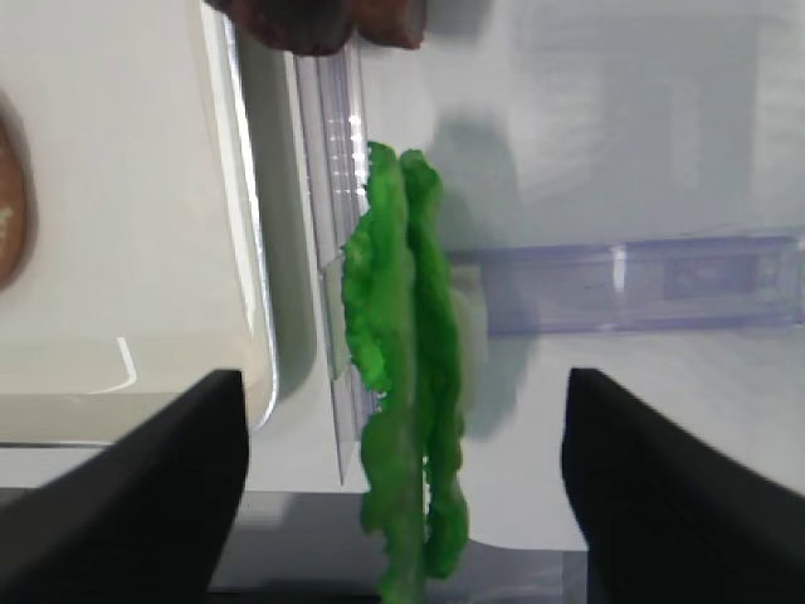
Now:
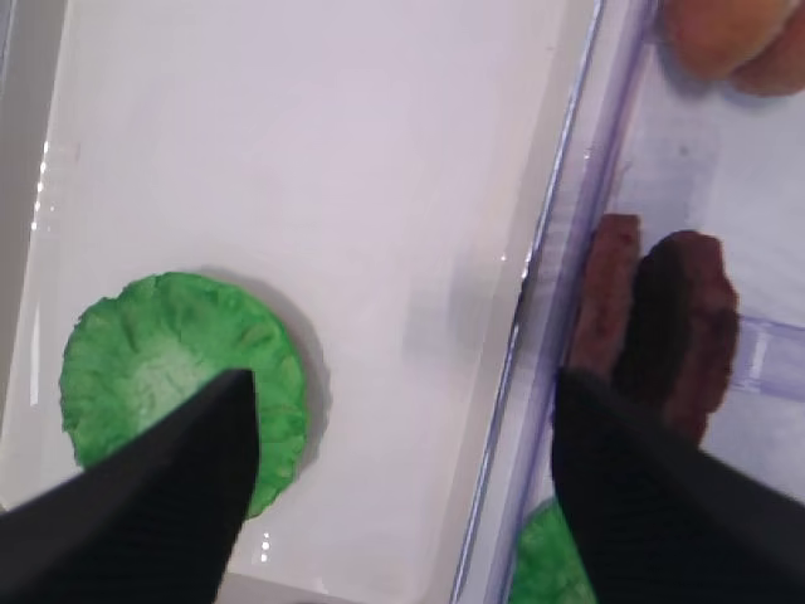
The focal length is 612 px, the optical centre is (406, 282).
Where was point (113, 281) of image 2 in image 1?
out of view
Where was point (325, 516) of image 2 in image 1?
[122, 309]
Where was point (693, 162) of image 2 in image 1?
out of view
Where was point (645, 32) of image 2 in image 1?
out of view
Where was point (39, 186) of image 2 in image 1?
out of view
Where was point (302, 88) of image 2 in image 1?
out of view
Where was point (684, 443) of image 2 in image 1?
on the gripper
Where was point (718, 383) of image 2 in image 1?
moved
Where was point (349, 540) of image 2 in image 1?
[160, 330]
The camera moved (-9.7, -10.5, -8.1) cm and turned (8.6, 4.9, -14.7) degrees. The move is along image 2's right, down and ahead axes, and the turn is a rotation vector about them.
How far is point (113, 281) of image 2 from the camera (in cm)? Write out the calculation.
In image 1: out of view, so can't triangulate
Depth ≈ 31.1 cm
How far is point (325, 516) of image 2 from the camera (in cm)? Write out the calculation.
In image 1: (122, 309)
Lens distortion: small
Corrected for the turn = (122, 309) rotated by (-8.6, -4.9, 14.7) degrees = (44, 320)
Disparity in x = 44 − 325 = -281 px
Pixels from centre = 44 − 406 = -362 px
Depth = (focal length × move right − pixels from centre × move ahead) / disparity = (612 × (-9.7) − (-362) × (-8.1)) / (-281) = (-5936.4 − 2932.2) / (-281) = -8868.6 / (-281) = 31.6 cm
